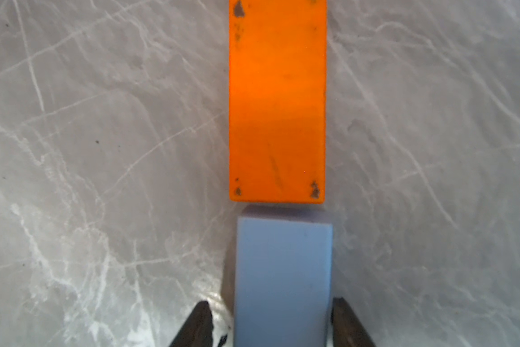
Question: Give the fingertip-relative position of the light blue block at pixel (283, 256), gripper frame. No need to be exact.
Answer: right 0 centimeters, up 2 centimeters, forward 0 centimeters

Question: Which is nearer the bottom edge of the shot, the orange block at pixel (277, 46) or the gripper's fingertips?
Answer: the gripper's fingertips

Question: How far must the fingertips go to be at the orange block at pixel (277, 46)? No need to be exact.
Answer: 8 centimeters

